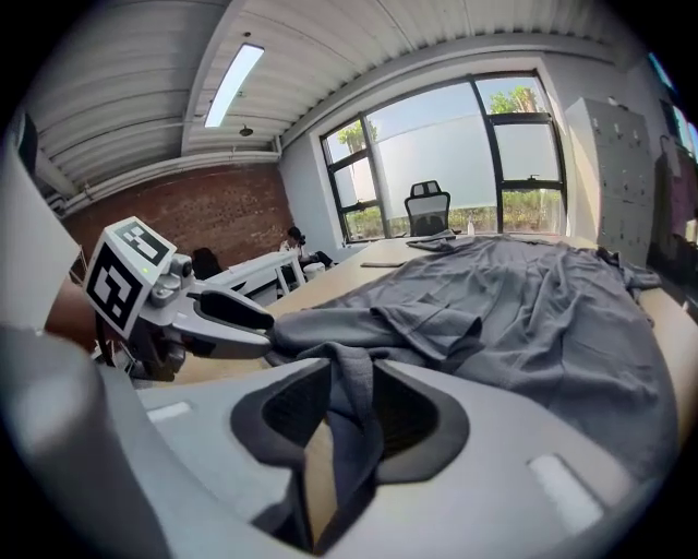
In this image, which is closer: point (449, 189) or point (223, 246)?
point (449, 189)

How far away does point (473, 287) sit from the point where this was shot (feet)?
0.8 feet

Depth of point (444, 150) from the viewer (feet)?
5.4 feet

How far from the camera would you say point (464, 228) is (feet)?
6.5 feet

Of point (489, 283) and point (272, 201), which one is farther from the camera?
point (272, 201)

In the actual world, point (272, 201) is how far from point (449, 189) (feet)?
10.5 feet

